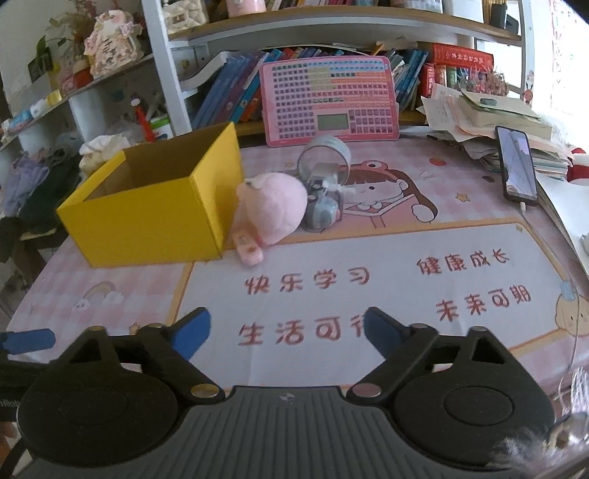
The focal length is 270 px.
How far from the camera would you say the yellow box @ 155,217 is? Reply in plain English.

The camera is 0.298 m from the yellow box @ 155,217.

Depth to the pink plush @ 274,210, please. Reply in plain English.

Roughly 0.305 m.

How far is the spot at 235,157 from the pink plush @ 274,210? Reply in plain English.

Around 0.183 m, point to point.

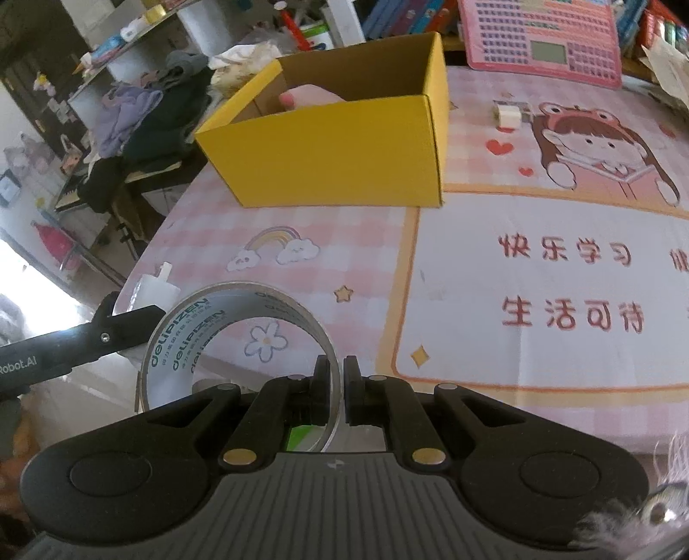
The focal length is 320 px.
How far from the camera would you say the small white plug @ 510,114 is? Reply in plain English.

The camera is 0.311 m from the small white plug @ 510,114.

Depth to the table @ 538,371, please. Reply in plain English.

Roughly 0.187 m.

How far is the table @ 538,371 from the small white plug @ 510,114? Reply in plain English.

Around 0.308 m, point to point.

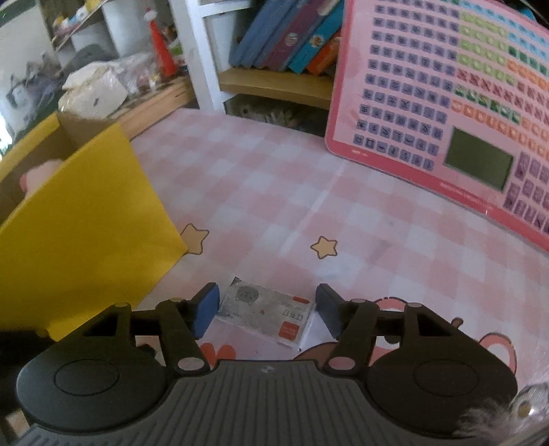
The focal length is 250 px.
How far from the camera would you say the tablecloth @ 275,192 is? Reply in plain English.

The camera is 0.231 m from the tablecloth @ 275,192.

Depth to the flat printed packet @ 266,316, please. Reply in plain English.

Roughly 0.158 m.

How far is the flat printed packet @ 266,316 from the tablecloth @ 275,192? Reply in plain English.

Around 0.115 m, point to point.

